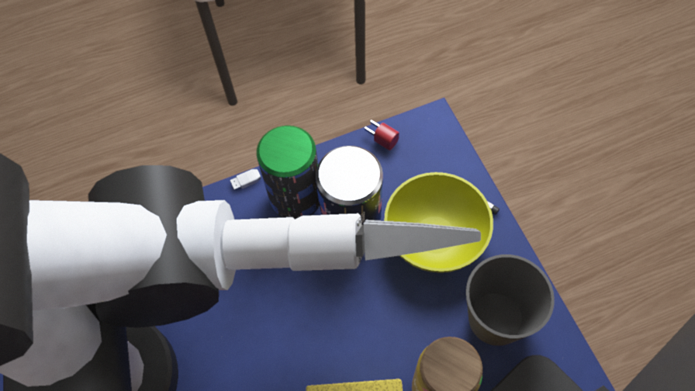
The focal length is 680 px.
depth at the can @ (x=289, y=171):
28.8 inches
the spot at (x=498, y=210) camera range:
32.6 inches
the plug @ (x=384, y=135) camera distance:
33.9 inches
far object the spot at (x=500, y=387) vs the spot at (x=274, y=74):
The spot at (x=274, y=74)
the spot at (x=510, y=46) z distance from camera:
80.4 inches
